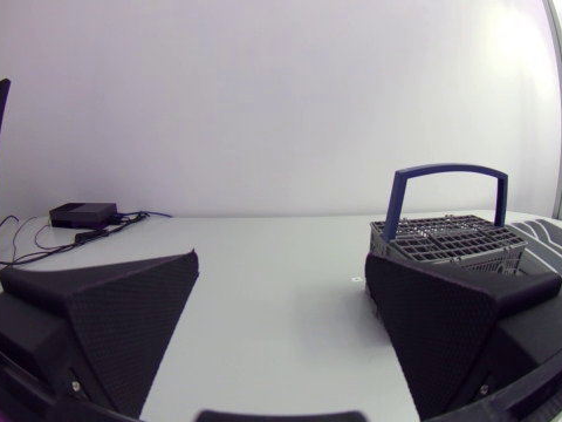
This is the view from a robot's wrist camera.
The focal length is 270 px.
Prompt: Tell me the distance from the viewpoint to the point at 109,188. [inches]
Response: Depth: 31.3 in.

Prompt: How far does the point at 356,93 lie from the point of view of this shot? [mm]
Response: Approximately 722 mm.

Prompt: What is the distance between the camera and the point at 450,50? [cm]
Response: It's 66.7 cm away.

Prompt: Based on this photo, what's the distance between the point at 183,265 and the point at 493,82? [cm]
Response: Best guess: 117.0 cm.

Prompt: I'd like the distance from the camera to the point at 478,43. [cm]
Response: Approximately 64.8 cm.

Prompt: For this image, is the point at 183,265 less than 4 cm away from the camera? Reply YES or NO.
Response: NO

